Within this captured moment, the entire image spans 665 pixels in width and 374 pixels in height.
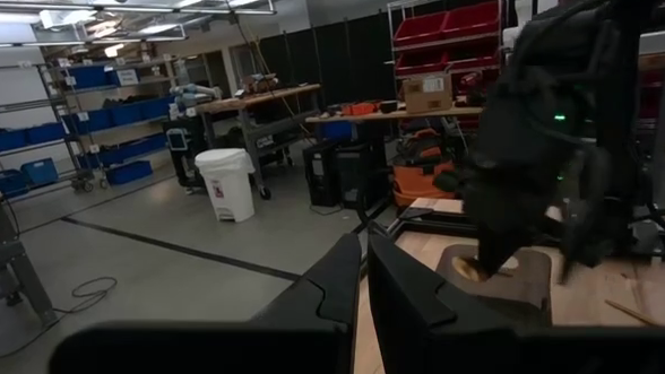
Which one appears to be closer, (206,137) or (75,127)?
(206,137)

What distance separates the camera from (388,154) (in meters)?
3.644

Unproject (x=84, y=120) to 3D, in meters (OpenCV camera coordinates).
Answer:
(-3.281, -0.881, 4.825)

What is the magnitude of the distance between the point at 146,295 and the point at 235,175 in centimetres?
129.6

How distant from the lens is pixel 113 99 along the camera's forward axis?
5271mm

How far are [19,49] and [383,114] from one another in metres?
5.203

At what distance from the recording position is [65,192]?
5411 mm

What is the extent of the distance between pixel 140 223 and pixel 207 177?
103.5 cm

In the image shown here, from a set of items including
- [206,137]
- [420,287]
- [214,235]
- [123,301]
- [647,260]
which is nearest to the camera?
[420,287]

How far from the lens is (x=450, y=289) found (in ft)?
0.231

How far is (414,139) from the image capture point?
2970mm

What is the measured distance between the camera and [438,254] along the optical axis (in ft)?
2.242

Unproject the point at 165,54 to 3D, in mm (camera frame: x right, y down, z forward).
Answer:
(-2640, -2094, 5797)

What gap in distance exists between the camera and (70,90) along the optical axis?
16.056 ft

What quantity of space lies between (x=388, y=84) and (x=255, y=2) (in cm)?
255.1

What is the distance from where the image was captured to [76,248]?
3.385 m

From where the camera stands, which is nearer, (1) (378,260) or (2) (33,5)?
(1) (378,260)

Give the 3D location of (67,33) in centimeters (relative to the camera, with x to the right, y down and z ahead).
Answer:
(-396.8, -230.1, 546.9)

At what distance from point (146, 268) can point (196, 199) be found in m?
1.569

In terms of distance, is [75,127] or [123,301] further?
[75,127]

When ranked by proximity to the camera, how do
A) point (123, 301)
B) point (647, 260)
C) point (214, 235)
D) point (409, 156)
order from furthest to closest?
point (214, 235) > point (409, 156) > point (123, 301) > point (647, 260)

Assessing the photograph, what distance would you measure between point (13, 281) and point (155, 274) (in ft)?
2.615

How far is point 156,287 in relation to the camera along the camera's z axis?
249.7cm
